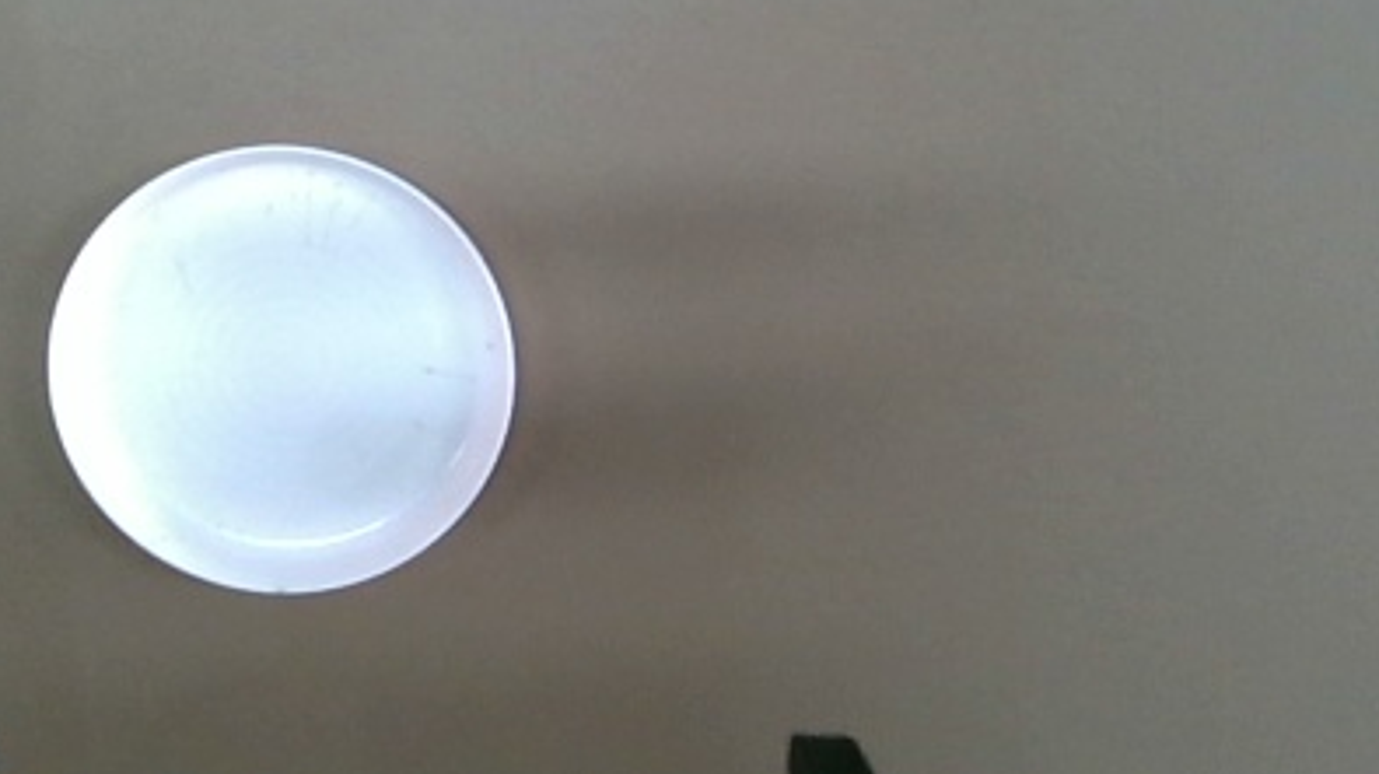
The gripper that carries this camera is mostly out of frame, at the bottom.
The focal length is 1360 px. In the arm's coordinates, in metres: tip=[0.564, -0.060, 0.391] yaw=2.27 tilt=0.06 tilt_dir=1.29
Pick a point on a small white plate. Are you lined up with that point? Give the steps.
Small white plate: pixel (278, 337)
Where the gripper would land: (422, 259)
Offset right in the picture: about -0.059 m
Offset up in the picture: about -0.031 m
Picture right, in the arm's axes = (cos(yaw), sin(yaw)) = (cos(2.27), sin(2.27)) = (-0.644, 0.765)
Picture up, in the arm's axes = (-sin(yaw), cos(yaw)) = (-0.765, -0.644)
Move = offset right * picture right + offset up * picture up = -0.059 * (-0.644, 0.765) + (-0.031) * (-0.765, -0.644) = (0.062, -0.025) m
Goal = tip + move = (0.564, -0.060) + (0.062, -0.025) = (0.626, -0.085) m
Length of the move = sqrt(0.062^2 + (-0.025)^2) = 0.067 m
Lined up (within 0.02 m)? 0.067 >= 0.02, so no
